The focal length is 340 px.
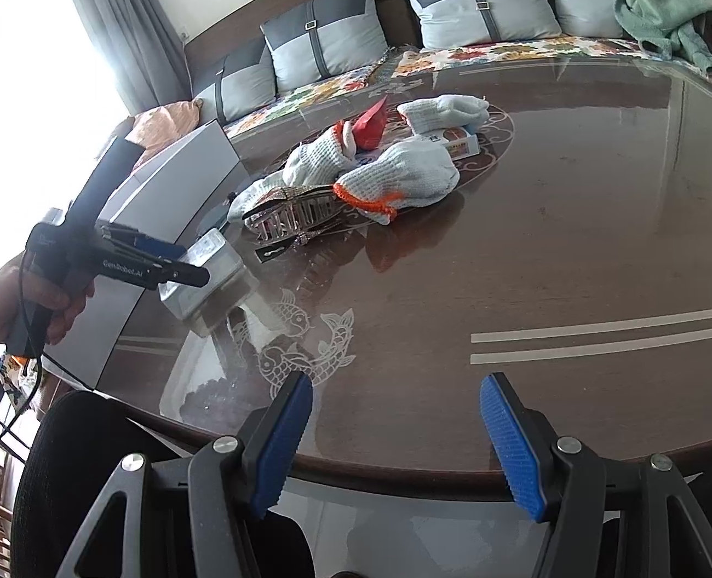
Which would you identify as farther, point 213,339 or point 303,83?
point 303,83

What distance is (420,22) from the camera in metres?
1.049

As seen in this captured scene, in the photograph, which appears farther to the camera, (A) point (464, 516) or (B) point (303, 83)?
(B) point (303, 83)

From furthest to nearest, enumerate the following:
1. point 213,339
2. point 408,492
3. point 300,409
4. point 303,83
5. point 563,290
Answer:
point 303,83 > point 213,339 > point 563,290 > point 408,492 > point 300,409

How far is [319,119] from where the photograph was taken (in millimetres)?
588

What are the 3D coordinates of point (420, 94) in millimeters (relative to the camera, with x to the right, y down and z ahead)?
(101, -330, 497)

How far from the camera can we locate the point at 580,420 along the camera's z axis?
126 mm

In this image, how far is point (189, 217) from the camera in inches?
19.31

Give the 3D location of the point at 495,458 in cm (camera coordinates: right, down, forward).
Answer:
(6.4, 8.0, 13.4)

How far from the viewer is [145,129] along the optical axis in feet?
4.284

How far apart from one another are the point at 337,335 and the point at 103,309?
33.3 centimetres

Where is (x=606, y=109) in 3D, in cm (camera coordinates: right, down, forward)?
(30.5, -23.0, 28.9)

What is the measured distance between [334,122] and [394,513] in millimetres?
785

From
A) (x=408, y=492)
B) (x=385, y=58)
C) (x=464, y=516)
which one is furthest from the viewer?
(x=385, y=58)

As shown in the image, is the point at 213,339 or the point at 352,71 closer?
the point at 213,339

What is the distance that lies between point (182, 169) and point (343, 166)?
33.2 centimetres

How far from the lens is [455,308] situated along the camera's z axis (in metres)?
0.199

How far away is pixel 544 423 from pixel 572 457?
0.053 ft

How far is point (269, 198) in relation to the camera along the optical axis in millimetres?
271

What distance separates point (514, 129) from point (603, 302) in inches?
9.79

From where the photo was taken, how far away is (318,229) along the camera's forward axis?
300 mm

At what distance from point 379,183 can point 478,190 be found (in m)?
0.087

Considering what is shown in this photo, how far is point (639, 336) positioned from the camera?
135 mm
